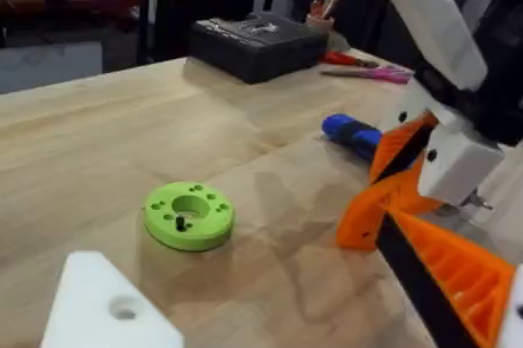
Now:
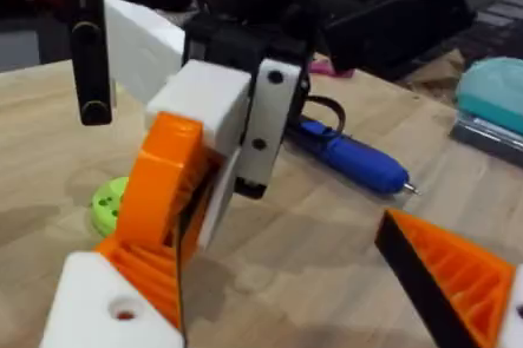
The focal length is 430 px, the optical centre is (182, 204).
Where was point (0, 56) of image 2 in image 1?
[66, 65]
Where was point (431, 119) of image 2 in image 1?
hidden
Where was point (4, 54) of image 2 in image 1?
[70, 64]
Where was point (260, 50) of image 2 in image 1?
moved
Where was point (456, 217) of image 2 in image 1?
out of view
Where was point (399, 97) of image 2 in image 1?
hidden
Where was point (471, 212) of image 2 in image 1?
out of view
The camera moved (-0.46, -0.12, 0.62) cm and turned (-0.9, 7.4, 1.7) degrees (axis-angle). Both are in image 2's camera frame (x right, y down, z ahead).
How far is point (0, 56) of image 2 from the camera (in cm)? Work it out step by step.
Match in image 1: (66, 65)
Lens distortion: small
Without the rotation = (66, 65) rotated by (0.9, -7.4, -1.7) degrees = (-1, 55)
Parallax in x = -1 − 0 = -1 px, too small to triangulate
Depth ≈ 149.1 cm
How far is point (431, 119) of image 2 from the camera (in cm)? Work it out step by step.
Match in image 1: hidden, so can't triangulate
Depth ≈ 76.9 cm
